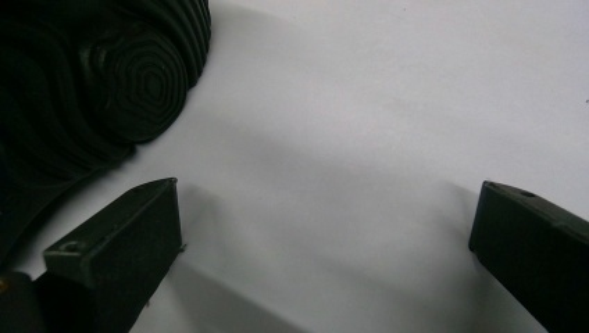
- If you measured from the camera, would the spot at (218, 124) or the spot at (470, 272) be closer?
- the spot at (470, 272)
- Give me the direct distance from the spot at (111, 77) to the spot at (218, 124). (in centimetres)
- 4 centimetres
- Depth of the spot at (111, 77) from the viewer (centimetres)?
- 10 centimetres
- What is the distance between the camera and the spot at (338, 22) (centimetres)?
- 15 centimetres
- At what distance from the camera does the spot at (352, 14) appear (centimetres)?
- 15 centimetres
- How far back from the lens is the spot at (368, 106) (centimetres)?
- 13 centimetres
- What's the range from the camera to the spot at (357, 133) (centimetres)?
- 12 centimetres
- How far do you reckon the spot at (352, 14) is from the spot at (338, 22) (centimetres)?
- 1 centimetre
